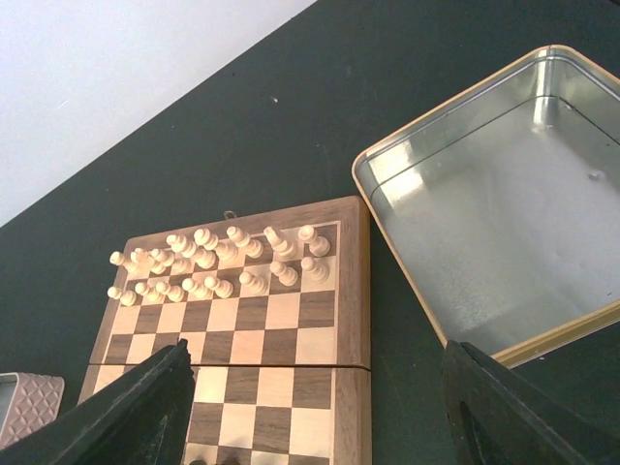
State whether the embossed metal tray at (491,196) appears left or right of the gripper.
=> right
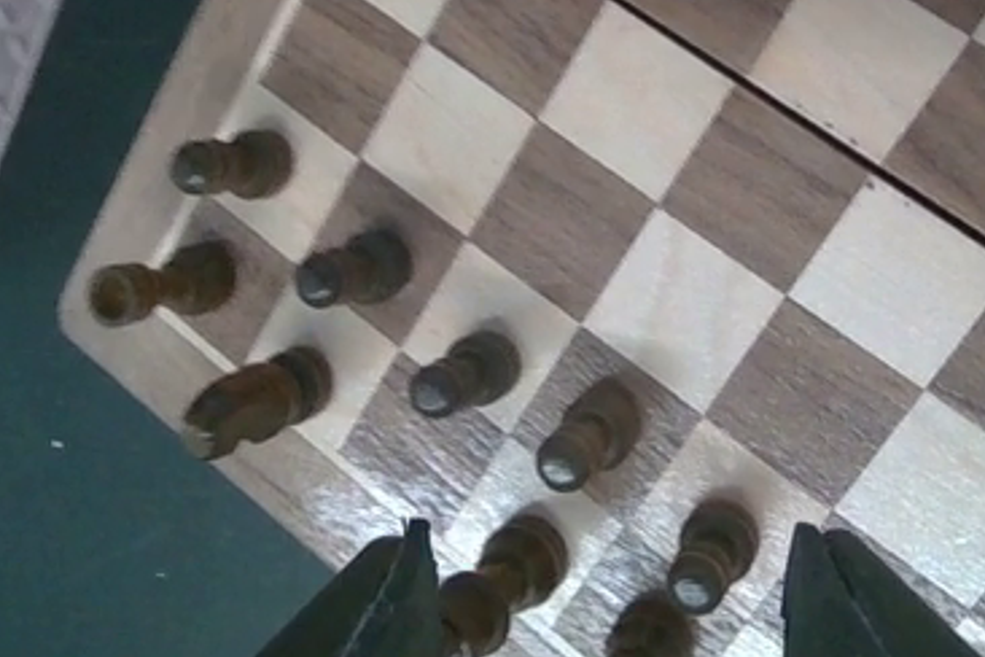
State whether the board at (851,351) appears left or right of the gripper.
=> right
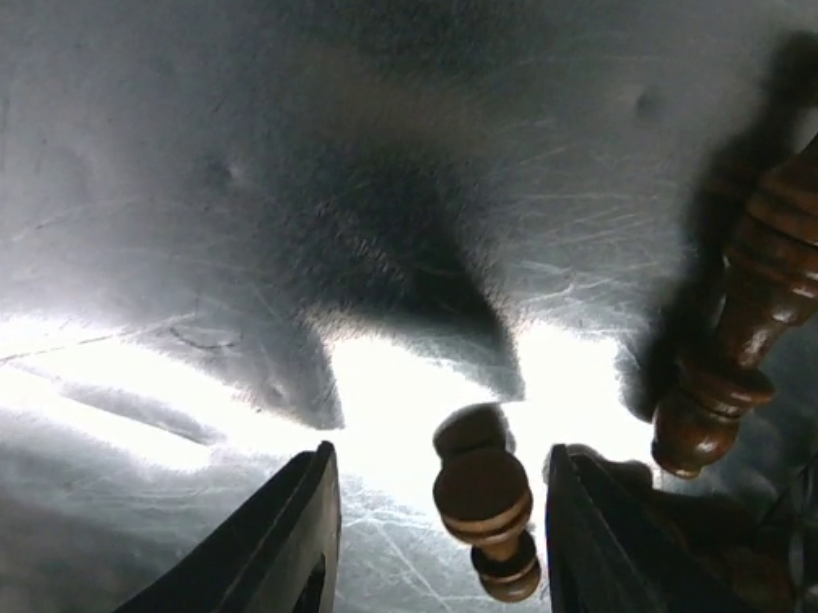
State whether the tall glossy brown chessman at (809,208) appears left or right of the gripper.
=> right
